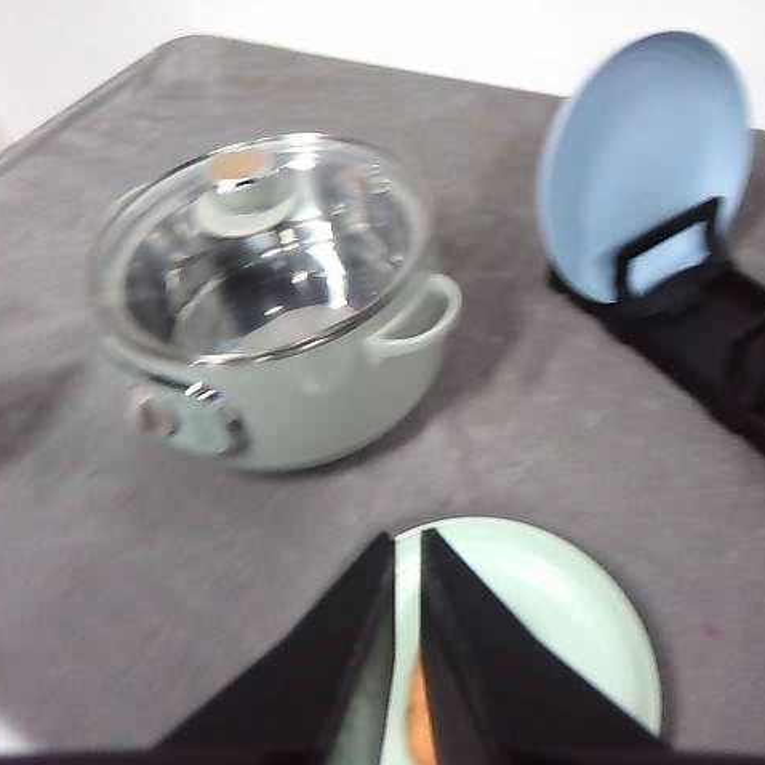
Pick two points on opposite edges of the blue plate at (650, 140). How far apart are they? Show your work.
Real size: about 19.5 cm
Edge pixels: (541, 225), (743, 92)
Size in the image = sqrt((743 - 541)^2 + (225 - 92)^2) = 242 px
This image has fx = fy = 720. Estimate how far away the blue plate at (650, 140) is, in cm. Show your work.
Distance from the camera = focal length * real size / size in the image = 720 * 19.5 / 242 = 58.0 cm
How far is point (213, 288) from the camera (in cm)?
58.8
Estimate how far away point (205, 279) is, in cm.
58.4
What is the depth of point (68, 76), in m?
1.286
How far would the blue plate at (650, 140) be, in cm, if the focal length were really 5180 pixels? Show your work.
Distance from the camera = focal length * real size / size in the image = 5180 * 19.5 / 242 = 417.4 cm
